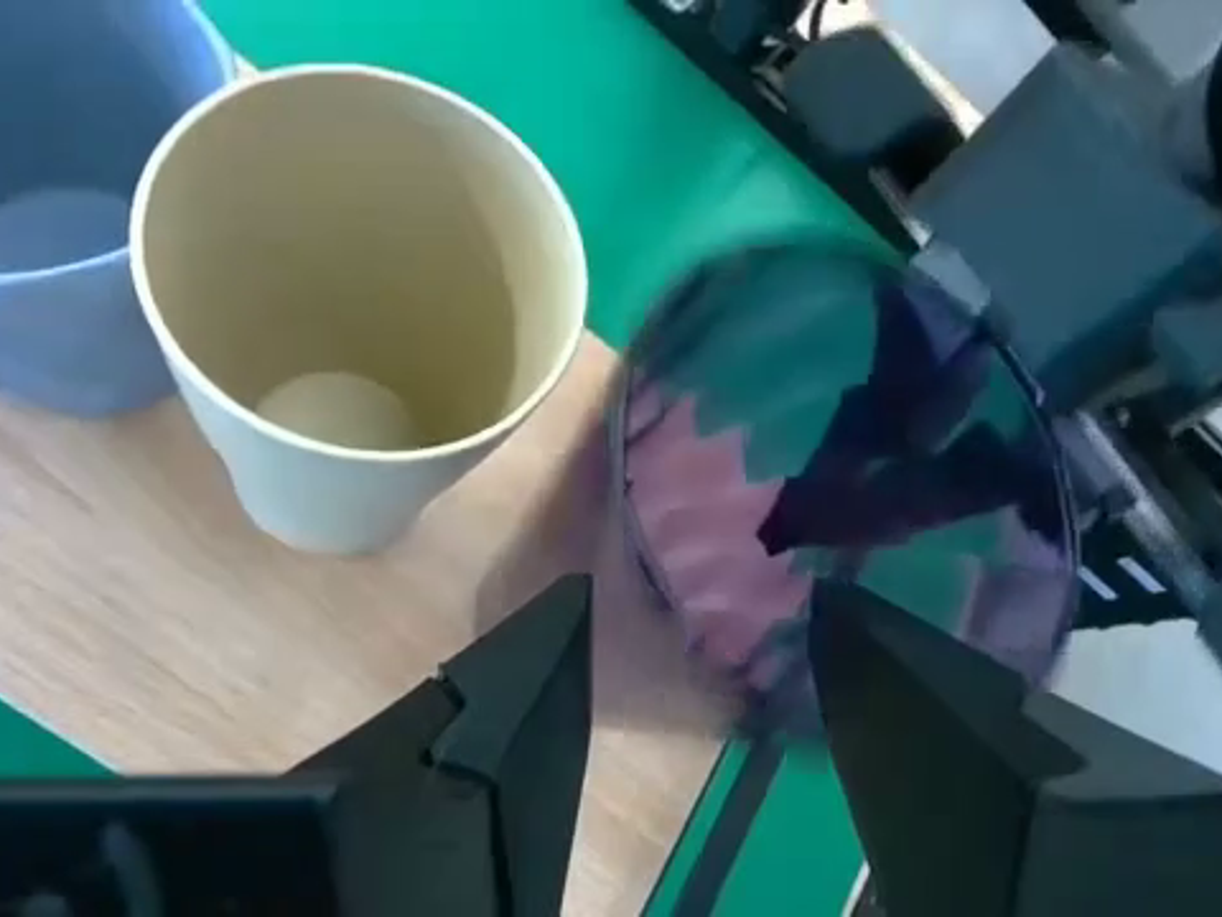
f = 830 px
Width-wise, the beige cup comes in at eight centimetres.
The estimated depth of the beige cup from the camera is twenty centimetres.
